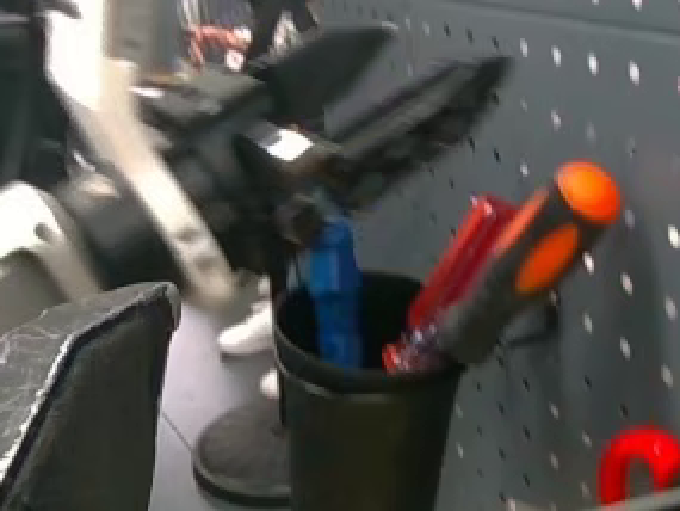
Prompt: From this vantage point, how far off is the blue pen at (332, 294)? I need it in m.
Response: Depth: 0.36 metres.

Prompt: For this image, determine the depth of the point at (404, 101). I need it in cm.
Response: Approximately 32 centimetres.

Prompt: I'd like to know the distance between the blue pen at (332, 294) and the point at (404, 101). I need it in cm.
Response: Looks like 8 centimetres.

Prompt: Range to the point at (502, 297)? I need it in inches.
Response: Close to 13 inches.

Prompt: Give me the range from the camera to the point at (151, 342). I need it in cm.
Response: Roughly 10 centimetres from the viewpoint.

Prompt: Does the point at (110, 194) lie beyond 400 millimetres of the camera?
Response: no

